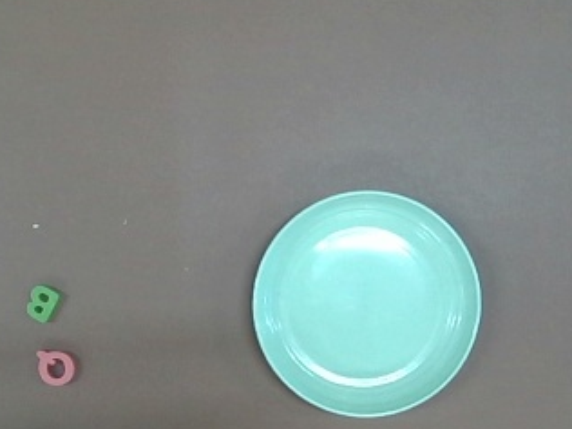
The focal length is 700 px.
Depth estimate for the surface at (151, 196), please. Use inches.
Roughly 25.0 inches.
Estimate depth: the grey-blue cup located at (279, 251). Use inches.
I don't see the grey-blue cup anywhere in the frame.
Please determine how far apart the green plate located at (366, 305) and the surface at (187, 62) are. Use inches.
Around 10.6 inches.
